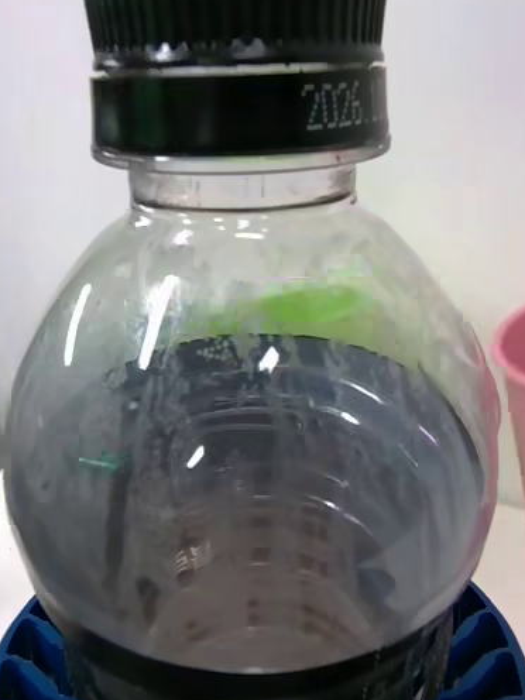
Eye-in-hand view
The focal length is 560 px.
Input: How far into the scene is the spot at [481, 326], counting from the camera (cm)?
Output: 43.9 cm
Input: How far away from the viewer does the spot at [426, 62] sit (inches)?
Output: 15.3 in
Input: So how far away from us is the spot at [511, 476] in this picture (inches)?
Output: 18.3 in
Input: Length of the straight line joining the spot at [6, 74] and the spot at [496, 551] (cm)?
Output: 82.9 cm
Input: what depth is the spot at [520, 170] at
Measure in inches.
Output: 14.8 in
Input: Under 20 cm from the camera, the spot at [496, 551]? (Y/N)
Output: N
